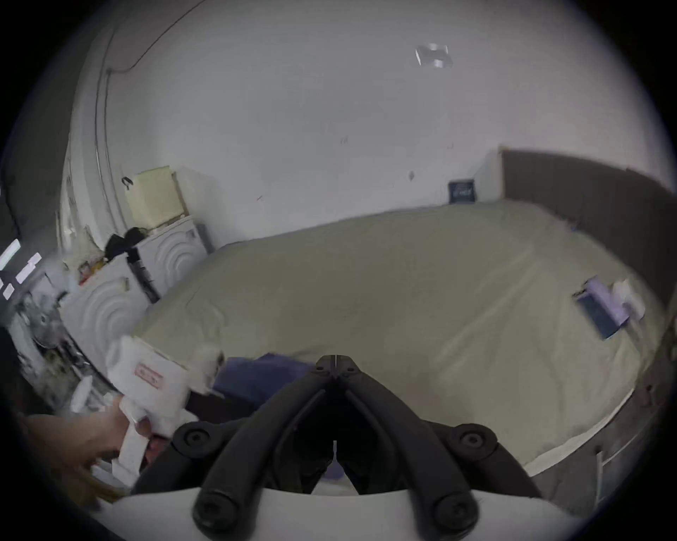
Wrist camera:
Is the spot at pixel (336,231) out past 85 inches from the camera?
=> no
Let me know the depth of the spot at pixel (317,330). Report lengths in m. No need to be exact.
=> 0.41
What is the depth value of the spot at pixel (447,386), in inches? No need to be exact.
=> 9
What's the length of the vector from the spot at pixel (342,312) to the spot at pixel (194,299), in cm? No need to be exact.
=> 66
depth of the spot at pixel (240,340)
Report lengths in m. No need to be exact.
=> 0.42
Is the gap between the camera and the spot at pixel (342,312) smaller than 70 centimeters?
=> yes
